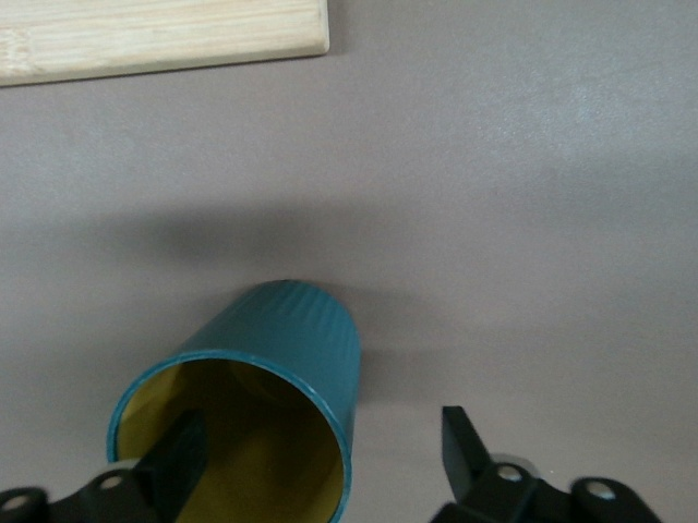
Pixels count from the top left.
fingertip-to-cutting board at x=51, y=38 lateral offset	left by 4.4 inches
the cutting board at x=51, y=38 forward offset from fingertips along the approach axis	1.0 inches
gripper-frame up/down to the cutting board at x=51, y=38	up by 5.9 inches
